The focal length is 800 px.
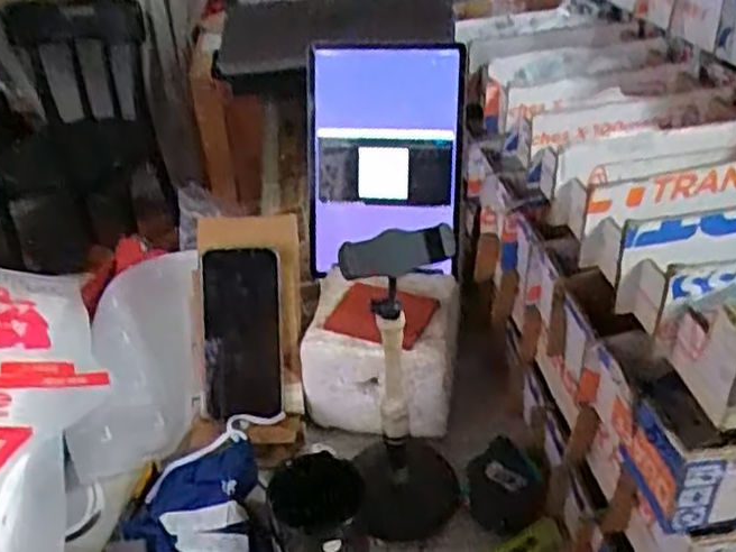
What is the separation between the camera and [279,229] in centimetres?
80.6

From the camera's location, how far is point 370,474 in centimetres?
76.2

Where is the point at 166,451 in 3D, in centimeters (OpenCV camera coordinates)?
(-20.5, 17.8, 81.2)

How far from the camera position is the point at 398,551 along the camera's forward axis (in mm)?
720

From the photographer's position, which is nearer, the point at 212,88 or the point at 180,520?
the point at 180,520

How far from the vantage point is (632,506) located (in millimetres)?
609

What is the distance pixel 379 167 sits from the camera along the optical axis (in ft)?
2.94

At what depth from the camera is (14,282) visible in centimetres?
93.8

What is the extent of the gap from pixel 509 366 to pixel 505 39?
0.36 m

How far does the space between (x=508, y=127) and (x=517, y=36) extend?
0.499 ft

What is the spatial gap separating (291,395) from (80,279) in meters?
0.38

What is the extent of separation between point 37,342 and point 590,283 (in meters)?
0.57

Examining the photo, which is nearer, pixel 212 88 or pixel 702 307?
pixel 702 307

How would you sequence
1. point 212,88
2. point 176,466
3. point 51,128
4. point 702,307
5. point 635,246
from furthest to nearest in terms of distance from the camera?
point 51,128, point 212,88, point 176,466, point 635,246, point 702,307

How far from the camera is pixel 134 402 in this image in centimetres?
85.4

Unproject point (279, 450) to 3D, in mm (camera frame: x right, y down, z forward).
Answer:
(-88, 174, 798)

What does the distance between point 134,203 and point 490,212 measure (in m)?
2.13

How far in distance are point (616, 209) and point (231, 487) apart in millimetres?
394

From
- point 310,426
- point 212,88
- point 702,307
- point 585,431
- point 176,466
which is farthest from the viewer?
point 212,88

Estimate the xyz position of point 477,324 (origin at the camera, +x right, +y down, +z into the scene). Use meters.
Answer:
(0.132, 0.059, 0.971)

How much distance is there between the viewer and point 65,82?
2486 mm

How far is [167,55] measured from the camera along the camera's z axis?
2.18 m

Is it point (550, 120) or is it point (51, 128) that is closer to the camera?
point (550, 120)
